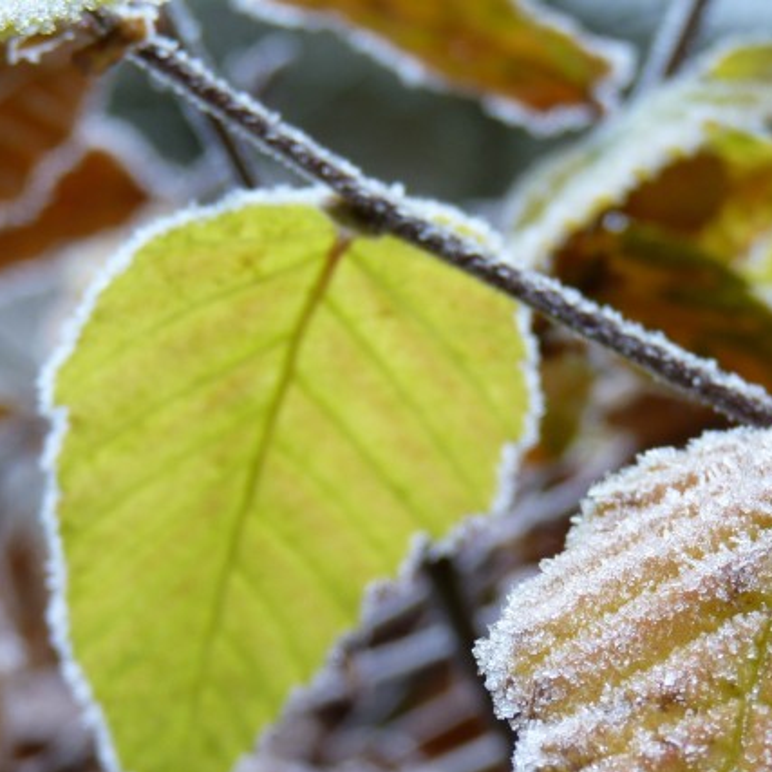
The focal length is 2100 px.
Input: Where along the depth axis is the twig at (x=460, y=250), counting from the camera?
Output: Roughly 15.1 cm.
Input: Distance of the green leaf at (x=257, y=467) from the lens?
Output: Looks like 17.6 cm.
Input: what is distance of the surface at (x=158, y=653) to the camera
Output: 17.9 cm from the camera.
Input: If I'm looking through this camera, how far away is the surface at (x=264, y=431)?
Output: Depth: 17.4 cm.
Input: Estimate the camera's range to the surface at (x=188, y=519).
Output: Estimated at 17.6 cm.
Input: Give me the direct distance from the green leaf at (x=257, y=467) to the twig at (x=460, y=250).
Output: They're about 3.4 cm apart.
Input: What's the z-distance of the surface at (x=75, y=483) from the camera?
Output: That's 17.1 cm.
